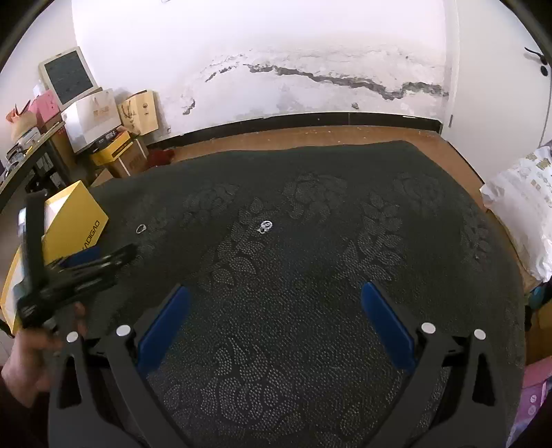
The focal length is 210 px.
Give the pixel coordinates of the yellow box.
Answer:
(74,224)

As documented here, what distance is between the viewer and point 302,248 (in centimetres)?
23.3

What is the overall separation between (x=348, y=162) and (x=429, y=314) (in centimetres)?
26.1

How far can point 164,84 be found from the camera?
1.16 meters

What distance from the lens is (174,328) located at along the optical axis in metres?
0.09

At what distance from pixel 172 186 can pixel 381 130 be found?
1.50 meters

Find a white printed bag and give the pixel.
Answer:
(524,207)

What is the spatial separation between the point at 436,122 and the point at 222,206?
6.070ft

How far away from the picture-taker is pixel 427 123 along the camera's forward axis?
123.8 centimetres

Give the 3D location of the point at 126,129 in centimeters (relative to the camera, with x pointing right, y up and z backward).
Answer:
(-111.1, 71.7, -114.1)

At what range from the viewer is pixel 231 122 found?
1.45 meters

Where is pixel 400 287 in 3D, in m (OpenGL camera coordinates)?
(0.125, -0.063, -0.183)

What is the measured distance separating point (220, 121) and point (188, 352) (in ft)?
5.29

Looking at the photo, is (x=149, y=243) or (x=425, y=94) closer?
(x=149, y=243)

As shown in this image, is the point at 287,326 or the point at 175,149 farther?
the point at 175,149

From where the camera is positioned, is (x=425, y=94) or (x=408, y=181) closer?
(x=408, y=181)

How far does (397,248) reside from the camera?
8.33 inches

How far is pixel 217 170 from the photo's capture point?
0.37m

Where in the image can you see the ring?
(140, 228)

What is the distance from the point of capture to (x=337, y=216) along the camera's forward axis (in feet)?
0.84
